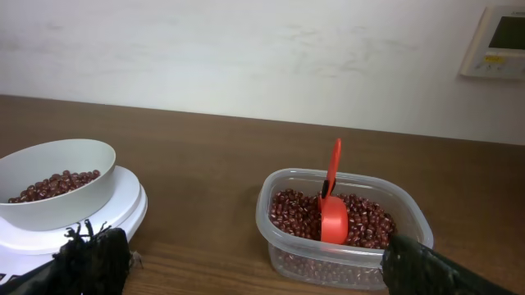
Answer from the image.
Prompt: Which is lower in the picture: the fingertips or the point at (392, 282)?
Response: the point at (392, 282)

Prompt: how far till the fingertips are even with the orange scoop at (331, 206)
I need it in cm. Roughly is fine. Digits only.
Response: 15

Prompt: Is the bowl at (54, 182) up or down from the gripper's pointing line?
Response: down

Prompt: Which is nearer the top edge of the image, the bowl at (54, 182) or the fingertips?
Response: the bowl at (54, 182)

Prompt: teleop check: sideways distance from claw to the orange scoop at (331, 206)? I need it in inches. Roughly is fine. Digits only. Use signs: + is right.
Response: +3

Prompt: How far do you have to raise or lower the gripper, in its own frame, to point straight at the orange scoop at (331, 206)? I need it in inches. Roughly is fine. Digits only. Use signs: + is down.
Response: +4

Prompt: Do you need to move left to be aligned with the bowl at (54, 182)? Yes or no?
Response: yes

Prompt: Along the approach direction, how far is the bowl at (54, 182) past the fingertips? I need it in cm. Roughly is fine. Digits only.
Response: 18

